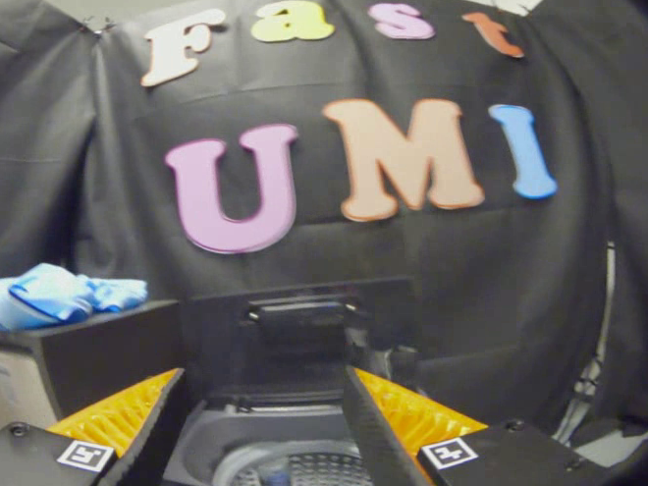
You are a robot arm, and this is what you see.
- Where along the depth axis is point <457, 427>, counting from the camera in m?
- 0.087m
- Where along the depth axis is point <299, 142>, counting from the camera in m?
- 0.642m
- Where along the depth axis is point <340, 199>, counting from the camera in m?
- 0.639m
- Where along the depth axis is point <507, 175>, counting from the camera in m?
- 0.667m
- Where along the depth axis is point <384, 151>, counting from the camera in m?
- 0.638m
